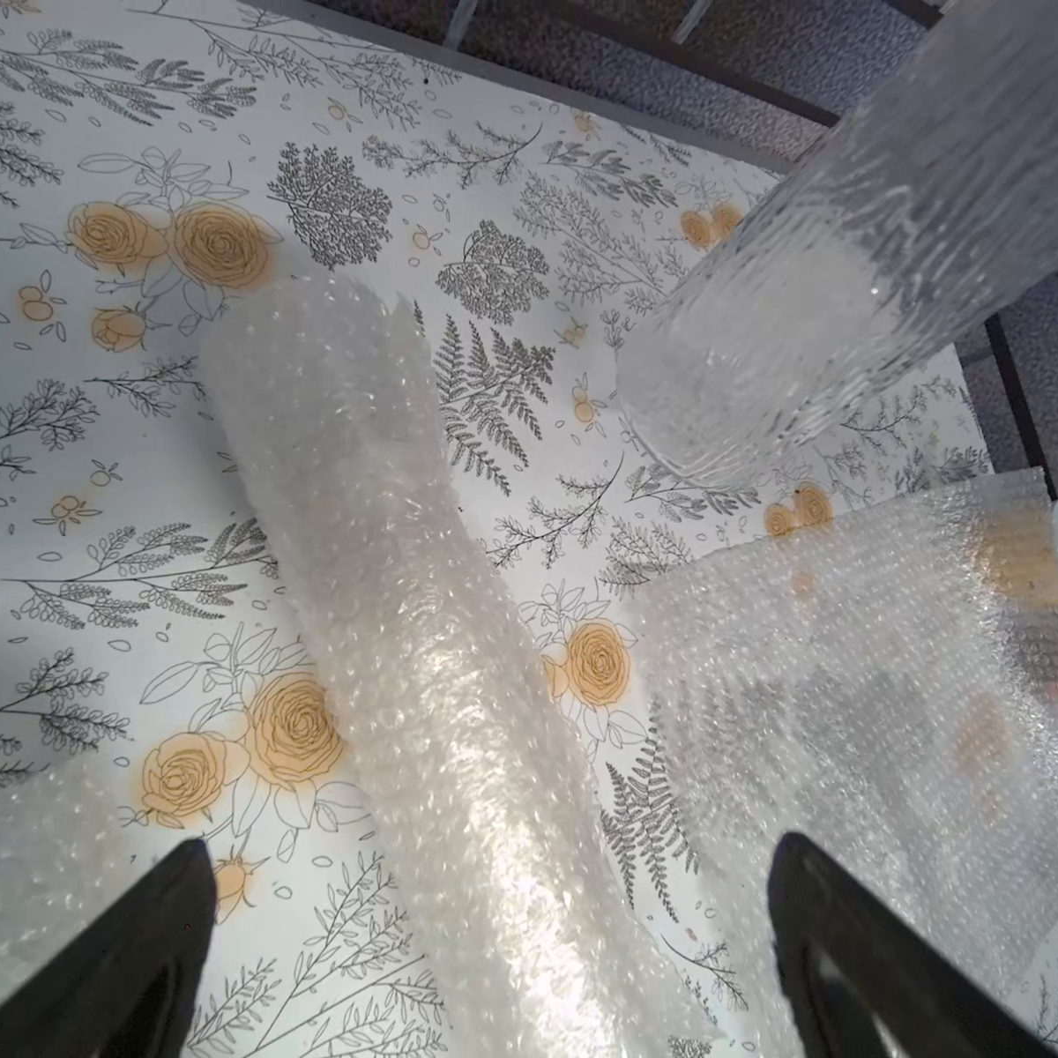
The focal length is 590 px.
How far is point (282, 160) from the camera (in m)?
0.283
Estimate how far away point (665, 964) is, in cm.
22.7
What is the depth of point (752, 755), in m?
0.333
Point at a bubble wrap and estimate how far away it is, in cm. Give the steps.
Location: (555, 979)
Endpoints: (337, 723), (530, 643)
Size in the image = sqrt((530 - 337)**2 + (723 - 643)**2) = 209 px
Physical size ~ 7.2 cm
Distance = focal length * physical size / size in the image = 590 * 7.2 / 209 = 20.3 cm
